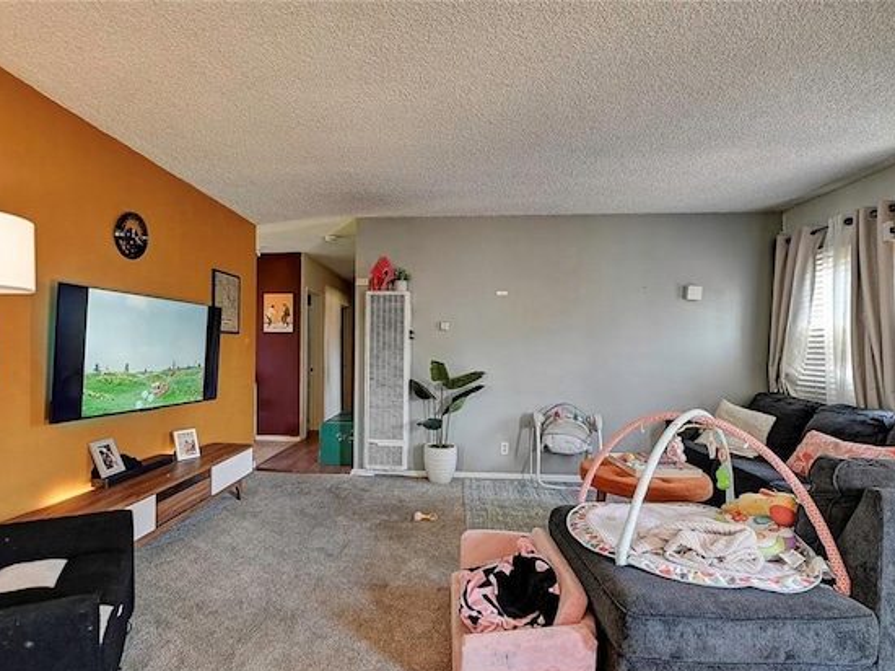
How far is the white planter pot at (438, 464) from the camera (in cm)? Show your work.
Opposite edges: (440, 444), (441, 484)
Actual span ≈ 35.8 cm
Apparent span = √((441 − 440)² + (484 − 444)²) = 40 px
Focal length ≈ 470 px
Depth = focal length × actual span ÷ apparent span = 470 × 35.8 ÷ 40 = 420.6 cm
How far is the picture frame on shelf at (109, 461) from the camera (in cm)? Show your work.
Opposite edges: (99, 439), (113, 476)
Actual span ≈ 21.6 cm
Apparent span = √((113 − 99)² + (476 − 439)²) = 40 px
Depth = focal length × actual span ÷ apparent span = 470 × 21.6 ÷ 40 = 253.8 cm
